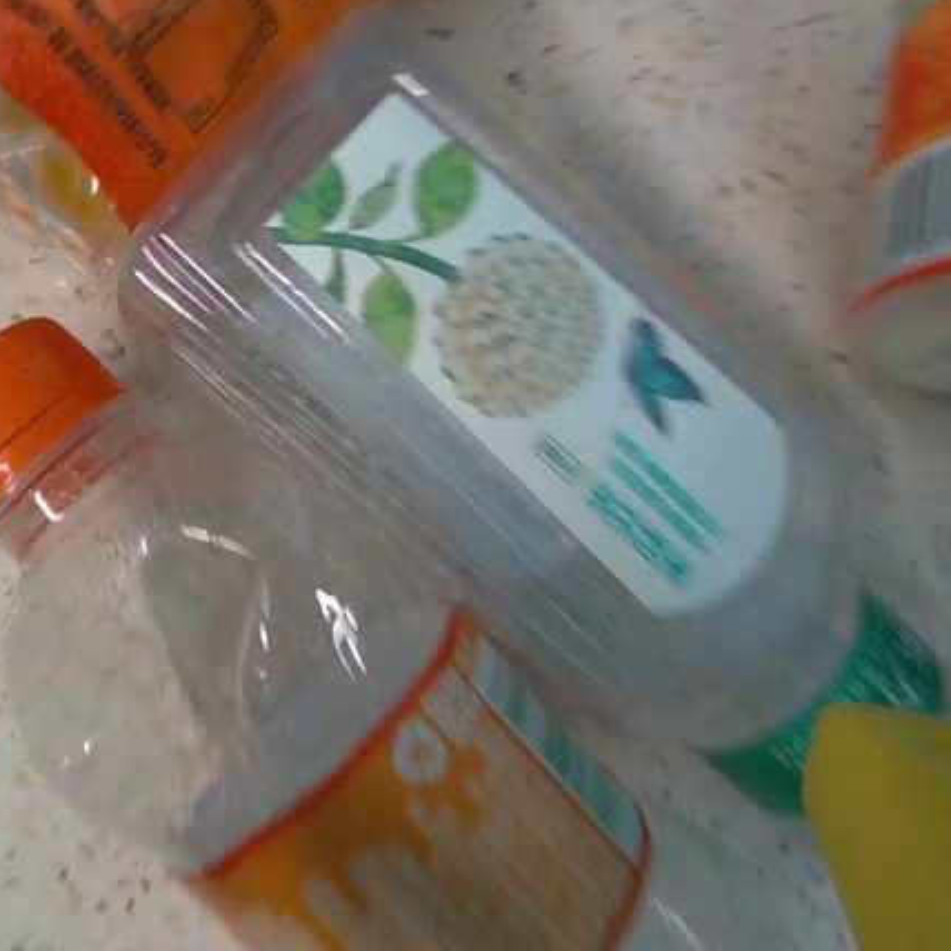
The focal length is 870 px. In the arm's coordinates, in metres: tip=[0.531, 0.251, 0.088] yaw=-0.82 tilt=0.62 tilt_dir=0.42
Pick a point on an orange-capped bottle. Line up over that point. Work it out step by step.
Orange-capped bottle: pixel (214, 685)
Going straight down, the gripper lands at: (362, 728)
Gap right in the image ≈ -0.017 m
Gap up in the image ≈ 0.005 m
Image right, in the arm's axes = (cos(yaw), sin(yaw)) = (cos(-0.82), sin(-0.82)) = (0.682, -0.731)
Image up, in the arm's axes = (-sin(yaw), cos(yaw)) = (0.731, 0.682)
Move = gap right * image right + gap up * image up = -0.017 * (0.682, -0.731) + 0.005 * (0.731, 0.682) = (-0.008, 0.016) m
Target = tip + move = (0.531, 0.251) + (-0.008, 0.016) = (0.523, 0.267) m
Distance to move = sqrt((-0.008)^2 + 0.016^2) = 0.018 m
Lined up before moving (within 0.02 m)? 0.018 < 0.02, so yes
